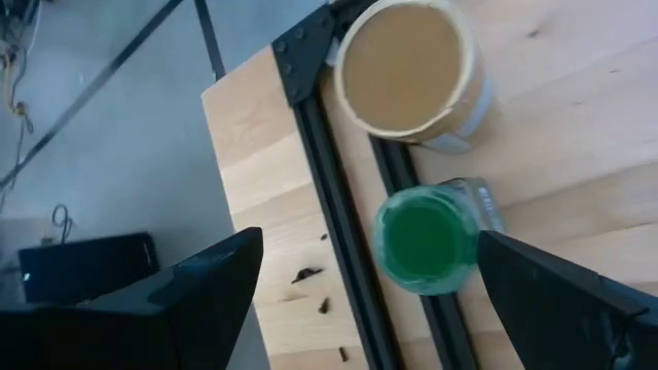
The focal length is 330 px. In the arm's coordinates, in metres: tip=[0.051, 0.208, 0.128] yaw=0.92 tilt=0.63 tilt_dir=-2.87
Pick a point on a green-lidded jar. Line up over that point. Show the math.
Green-lidded jar: pixel (433, 217)
Going straight down, the gripper lands at: (402, 234)
Error right in the image ≈ 0.013 m
Error up in the image ≈ 0.007 m
Image right, in the arm's axes = (cos(yaw), sin(yaw)) = (cos(0.92), sin(0.92)) = (0.606, 0.796)
Image up, in the arm's axes = (-sin(yaw), cos(yaw)) = (-0.796, 0.606)
Move = error right × image right + error up × image up = 0.013 × (0.606, 0.796) + 0.007 × (-0.796, 0.606) = (0.002, 0.015) m
Goal = tip + move = (0.051, 0.208) + (0.002, 0.015) = (0.053, 0.223) m
Length of the move = √(0.002² + 0.015²) = 0.015 m
Lined up before moving (within 0.02 m)? 0.015 < 0.02, so yes
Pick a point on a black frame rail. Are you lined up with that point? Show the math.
Black frame rail: pixel (300, 46)
Going straight down, the gripper lands at: (402, 234)
Error right in the image ≈ -0.114 m
Error up in the image ≈ 0.140 m
Image right, in the arm's axes = (cos(yaw), sin(yaw)) = (cos(0.92), sin(0.92)) = (0.606, 0.796)
Image up, in the arm's axes = (-sin(yaw), cos(yaw)) = (-0.796, 0.606)
Move = error right × image right + error up × image up = -0.114 × (0.606, 0.796) + 0.140 × (-0.796, 0.606) = (-0.181, -0.006) m
Goal = tip + move = (0.051, 0.208) + (-0.181, -0.006) = (-0.130, 0.202) m
Length of the move = √((-0.181)² + (-0.006)²) = 0.181 m
Lined up (within 0.02 m)? 0.181 ≥ 0.02, so no
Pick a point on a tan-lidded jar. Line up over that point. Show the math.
Tan-lidded jar: pixel (414, 86)
Going straight down, the gripper lands at: (402, 234)
Error right in the image ≈ 0.008 m
Error up in the image ≈ 0.062 m
Image right, in the arm's axes = (cos(yaw), sin(yaw)) = (cos(0.92), sin(0.92)) = (0.606, 0.796)
Image up, in the arm's axes = (-sin(yaw), cos(yaw)) = (-0.796, 0.606)
Move = error right × image right + error up × image up = 0.008 × (0.606, 0.796) + 0.062 × (-0.796, 0.606) = (-0.045, 0.044) m
Goal = tip + move = (0.051, 0.208) + (-0.045, 0.044) = (0.006, 0.252) m
Length of the move = √((-0.045)² + 0.044²) = 0.063 m
Lined up before moving (within 0.02 m)? 0.063 ≥ 0.02, so no
